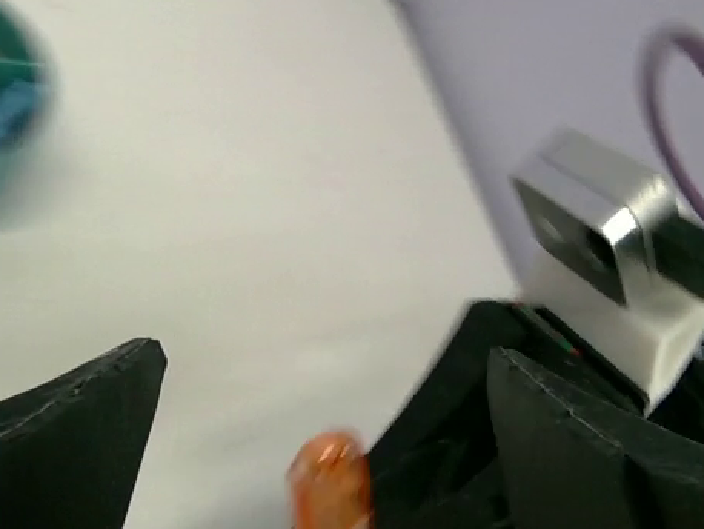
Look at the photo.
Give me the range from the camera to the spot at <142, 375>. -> about 5.3 in
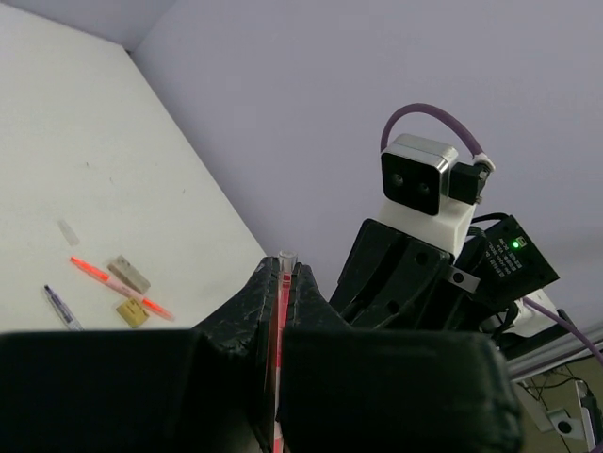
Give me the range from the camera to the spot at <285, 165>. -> about 30.6 in
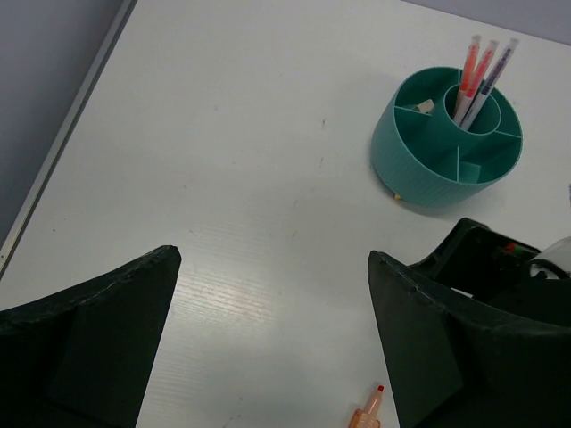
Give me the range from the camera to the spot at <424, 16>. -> about 21.8 in
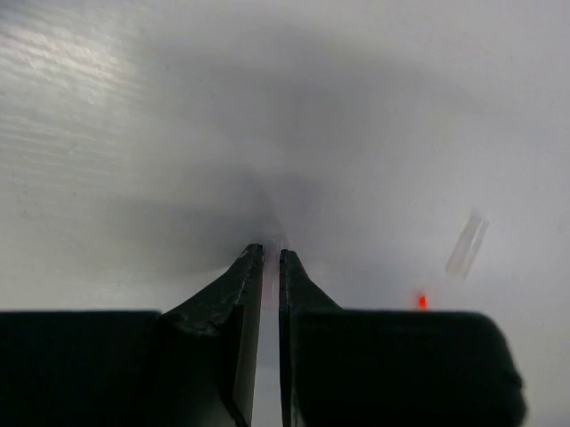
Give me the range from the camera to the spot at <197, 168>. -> about 5.2 in
